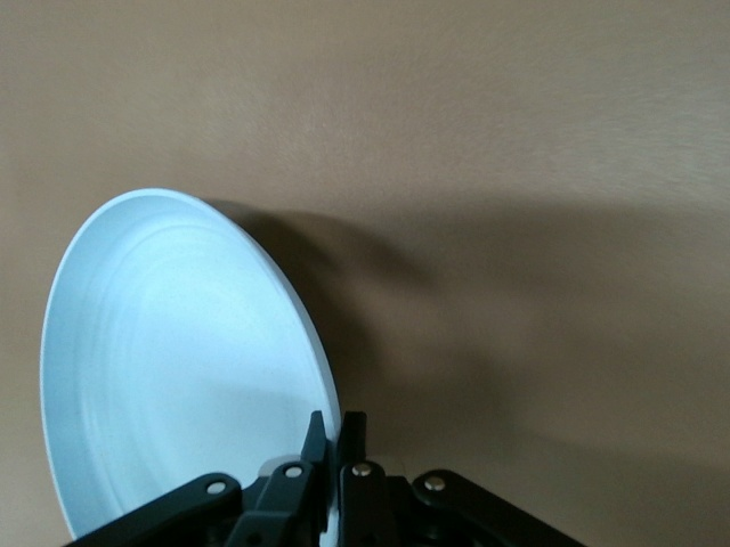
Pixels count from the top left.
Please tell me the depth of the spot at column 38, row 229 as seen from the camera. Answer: Maybe 29.3 cm.
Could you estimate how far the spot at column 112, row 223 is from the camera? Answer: Roughly 18.8 cm.
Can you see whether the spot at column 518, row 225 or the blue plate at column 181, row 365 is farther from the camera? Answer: The blue plate at column 181, row 365 is deeper.
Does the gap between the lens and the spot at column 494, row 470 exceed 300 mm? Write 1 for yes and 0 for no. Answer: 0
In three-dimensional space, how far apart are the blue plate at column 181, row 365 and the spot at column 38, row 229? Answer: It comes to 17.1 cm.
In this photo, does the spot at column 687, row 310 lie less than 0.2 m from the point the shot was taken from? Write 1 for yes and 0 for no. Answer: 1
